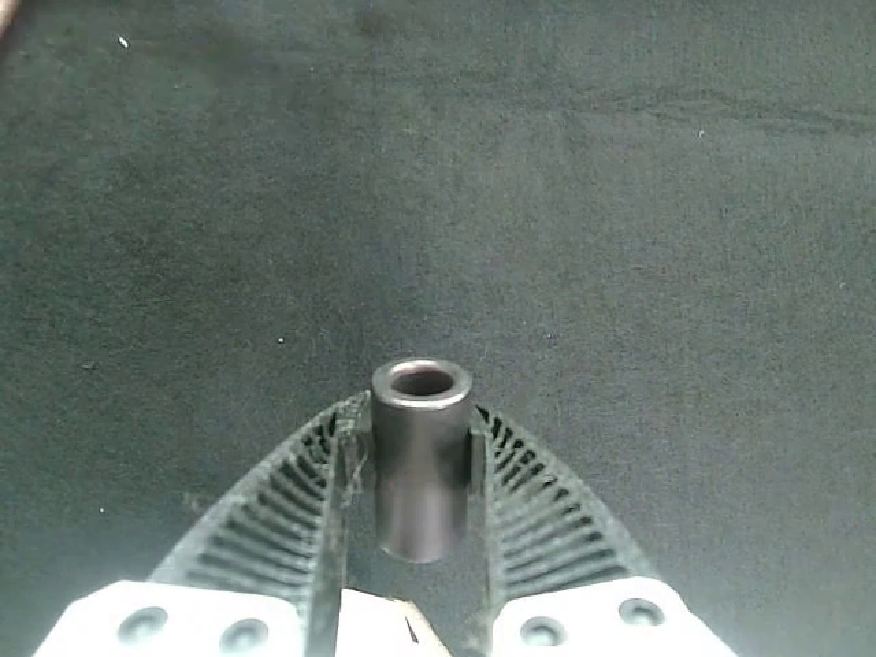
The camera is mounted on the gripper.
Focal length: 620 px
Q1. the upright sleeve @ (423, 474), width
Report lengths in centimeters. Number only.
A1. 2.0

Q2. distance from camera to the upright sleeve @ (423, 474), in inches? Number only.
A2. 4.8

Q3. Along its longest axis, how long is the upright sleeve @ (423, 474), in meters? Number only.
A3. 0.043

